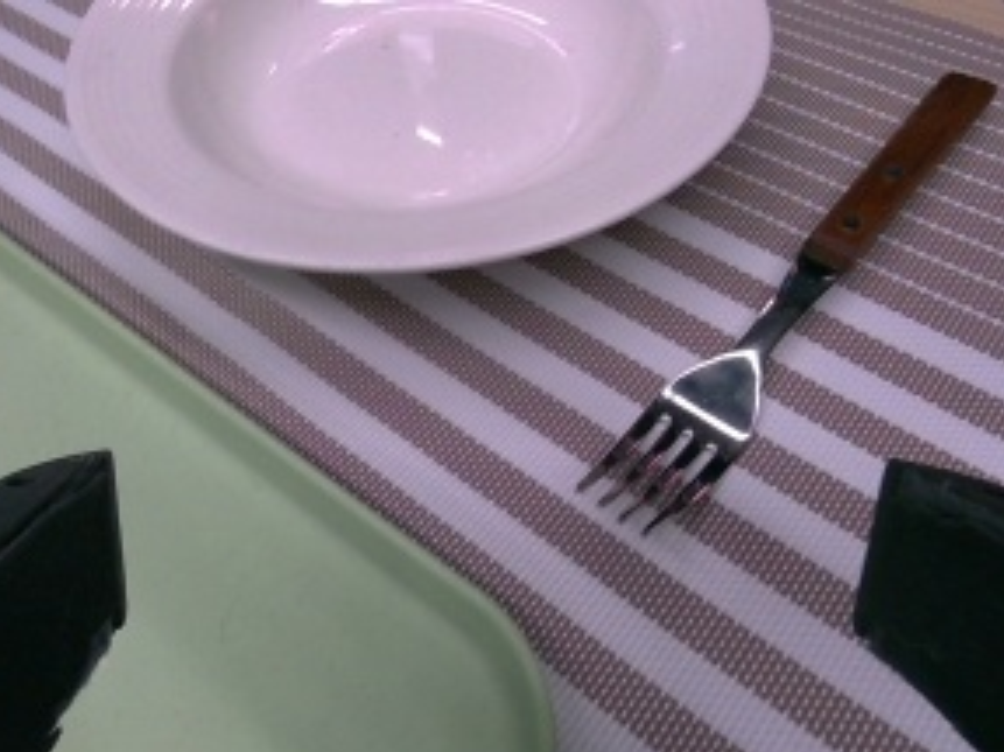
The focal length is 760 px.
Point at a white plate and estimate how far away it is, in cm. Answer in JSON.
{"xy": [344, 134], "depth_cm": 24.8}
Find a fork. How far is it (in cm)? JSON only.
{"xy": [697, 421], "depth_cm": 18.9}
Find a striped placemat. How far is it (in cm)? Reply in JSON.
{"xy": [453, 382], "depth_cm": 20.2}
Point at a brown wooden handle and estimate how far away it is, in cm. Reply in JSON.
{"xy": [960, 96], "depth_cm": 23.3}
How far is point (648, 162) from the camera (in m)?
0.194
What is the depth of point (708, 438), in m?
0.186
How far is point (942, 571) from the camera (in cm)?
7.6
